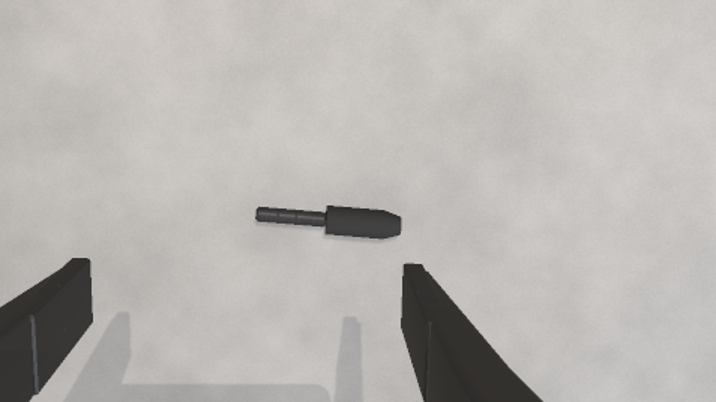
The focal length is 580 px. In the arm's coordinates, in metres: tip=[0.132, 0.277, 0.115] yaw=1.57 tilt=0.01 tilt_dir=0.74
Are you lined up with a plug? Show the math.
Plug: at (338, 221)
Spot straight below the gripper: (271, 184)
Gap right in the picture ≈ 0.029 m
Gap up in the picture ≈ -0.012 m
Picture right, in the arm's axes = (cos(yaw), sin(yaw)) = (cos(1.57), sin(1.57)) = (0.001, 1.000)
Picture up, in the arm's axes = (-sin(yaw), cos(yaw)) = (-1.000, 0.001)
Move = gap right × picture right + gap up × picture up = 0.029 × (0.001, 1.000) + (-0.012) × (-1.000, 0.001) = (0.012, 0.029) m
New position = tip + move = (0.132, 0.277) + (0.012, 0.029) = (0.144, 0.306) m
Length of the move = √(0.012² + 0.029²) = 0.031 m
Lined up (within 0.02 m)? 0.031 ≥ 0.02, so no
